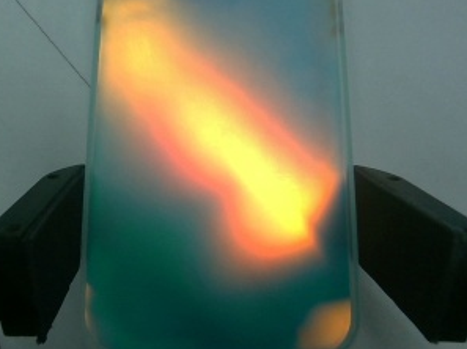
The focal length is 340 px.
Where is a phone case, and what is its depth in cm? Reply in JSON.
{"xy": [217, 176], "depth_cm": 8.0}
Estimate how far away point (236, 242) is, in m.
0.08
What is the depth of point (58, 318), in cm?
8.1
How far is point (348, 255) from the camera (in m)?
0.08
